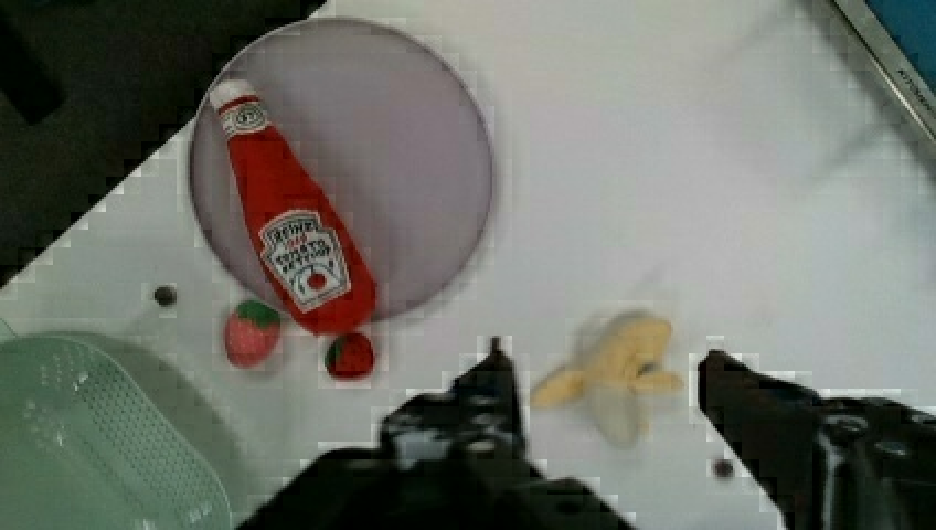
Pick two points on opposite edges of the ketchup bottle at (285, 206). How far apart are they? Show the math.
True size: about 5.9 cm
Edges: (248, 229), (318, 187)
Size in the image = sqrt((318 - 248)^2 + (229 - 187)^2) = 82 px
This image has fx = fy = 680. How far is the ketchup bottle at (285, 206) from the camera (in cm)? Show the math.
Depth = focal length * true size / size in the image = 680 * 5.9 / 82 = 48.9 cm
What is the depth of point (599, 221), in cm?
56.8
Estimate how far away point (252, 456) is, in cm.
55.6
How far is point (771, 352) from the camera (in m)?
0.579
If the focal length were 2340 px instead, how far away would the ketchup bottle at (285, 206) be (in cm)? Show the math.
Depth = focal length * true size / size in the image = 2340 * 5.9 / 82 = 168.4 cm
